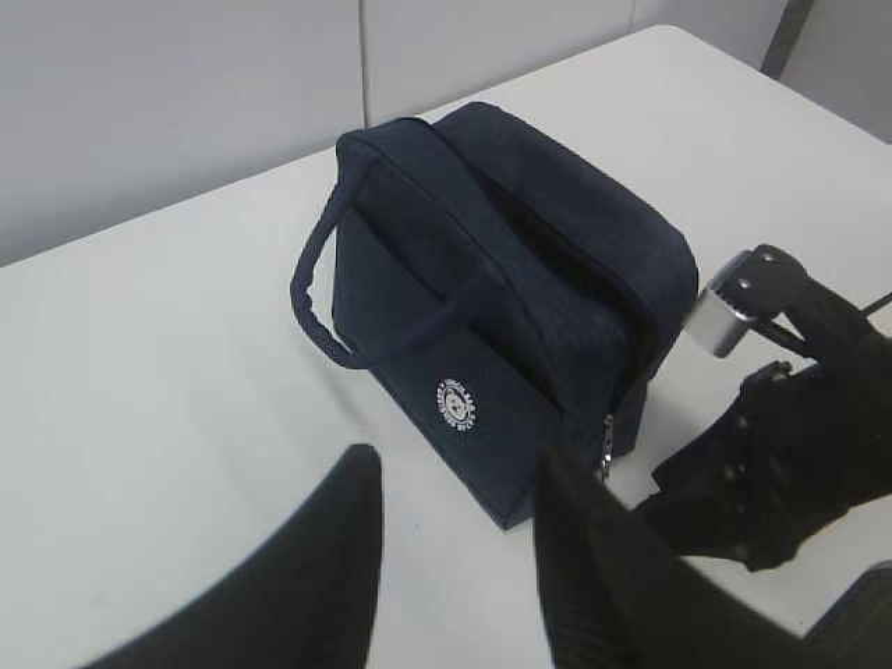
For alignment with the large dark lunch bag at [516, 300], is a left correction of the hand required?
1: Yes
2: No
2

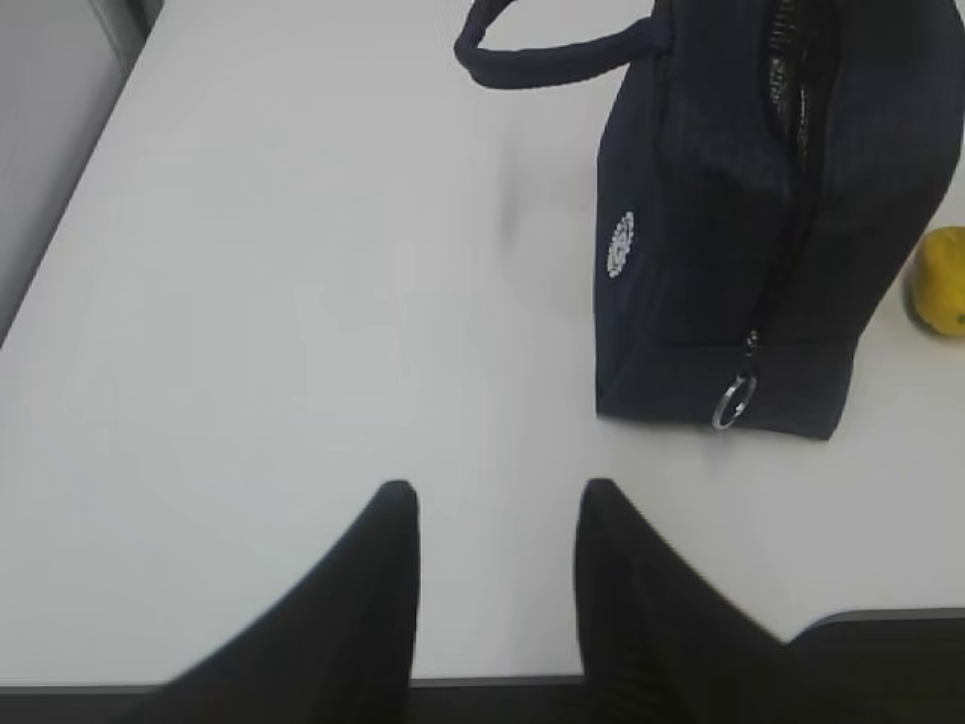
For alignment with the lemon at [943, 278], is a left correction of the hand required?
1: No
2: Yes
1

